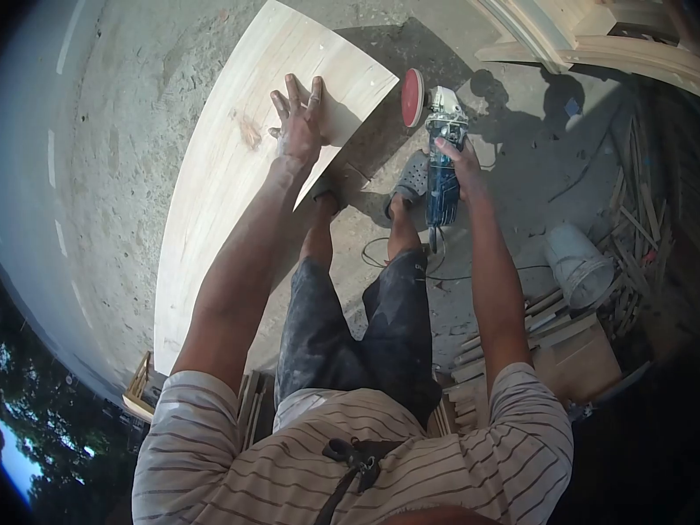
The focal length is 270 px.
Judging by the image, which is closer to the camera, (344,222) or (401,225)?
(401,225)

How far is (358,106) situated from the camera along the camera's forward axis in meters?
0.43

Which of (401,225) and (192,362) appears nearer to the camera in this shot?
(192,362)

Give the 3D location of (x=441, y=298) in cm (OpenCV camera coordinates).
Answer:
(52.3, 20.5, 146.9)

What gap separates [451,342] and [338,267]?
1.06 m

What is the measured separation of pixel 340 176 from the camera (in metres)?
1.02

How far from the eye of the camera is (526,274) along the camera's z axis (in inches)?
50.47

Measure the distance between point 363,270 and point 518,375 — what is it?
107.9cm

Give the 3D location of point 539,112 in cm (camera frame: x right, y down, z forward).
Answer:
(72.4, -57.6, 71.9)

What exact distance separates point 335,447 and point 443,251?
112.4 cm

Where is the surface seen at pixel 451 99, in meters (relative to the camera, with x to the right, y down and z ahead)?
(0.174, -0.283, 0.378)

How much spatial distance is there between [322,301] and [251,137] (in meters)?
0.42

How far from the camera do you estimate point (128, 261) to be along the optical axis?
4.709ft

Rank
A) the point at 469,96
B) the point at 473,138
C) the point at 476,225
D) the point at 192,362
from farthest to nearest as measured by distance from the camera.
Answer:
1. the point at 473,138
2. the point at 469,96
3. the point at 476,225
4. the point at 192,362

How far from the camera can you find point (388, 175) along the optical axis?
97.5 cm

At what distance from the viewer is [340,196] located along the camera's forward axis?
1060 mm

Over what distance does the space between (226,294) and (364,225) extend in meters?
0.90

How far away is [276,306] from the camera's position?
5.087 ft

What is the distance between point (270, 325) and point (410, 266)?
4.213 feet

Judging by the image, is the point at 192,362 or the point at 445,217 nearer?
the point at 192,362

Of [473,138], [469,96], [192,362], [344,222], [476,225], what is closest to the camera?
[192,362]

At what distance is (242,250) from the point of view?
0.29 meters

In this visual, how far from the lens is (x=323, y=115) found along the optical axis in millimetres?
444
